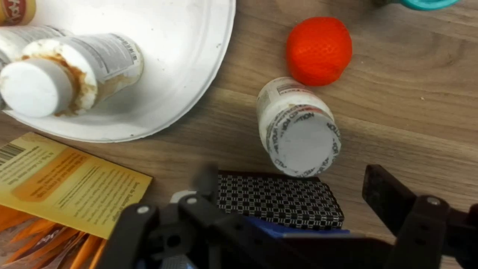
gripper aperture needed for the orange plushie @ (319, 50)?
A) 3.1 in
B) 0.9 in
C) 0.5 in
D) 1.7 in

D

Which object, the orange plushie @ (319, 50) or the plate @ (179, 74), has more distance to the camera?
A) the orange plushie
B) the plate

B

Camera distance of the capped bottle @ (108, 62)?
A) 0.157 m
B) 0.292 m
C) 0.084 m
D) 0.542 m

A

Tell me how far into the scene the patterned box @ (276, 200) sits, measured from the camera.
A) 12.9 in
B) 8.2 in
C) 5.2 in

B

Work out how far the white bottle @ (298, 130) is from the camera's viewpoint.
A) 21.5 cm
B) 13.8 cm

B

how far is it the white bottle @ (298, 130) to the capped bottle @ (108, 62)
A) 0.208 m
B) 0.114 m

B

